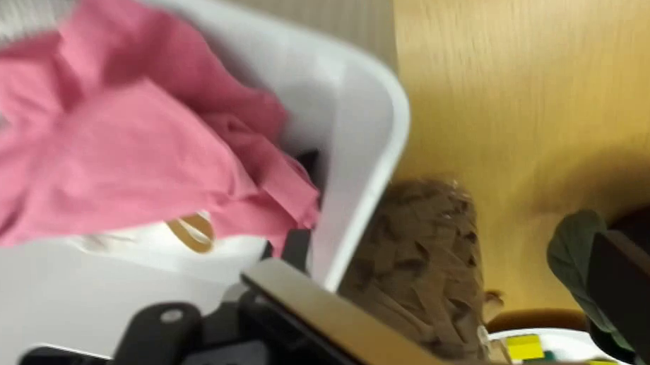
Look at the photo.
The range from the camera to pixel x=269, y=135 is 353 millimeters.
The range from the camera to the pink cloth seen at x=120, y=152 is 296 millimeters.
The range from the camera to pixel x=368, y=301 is 347 millimeters.
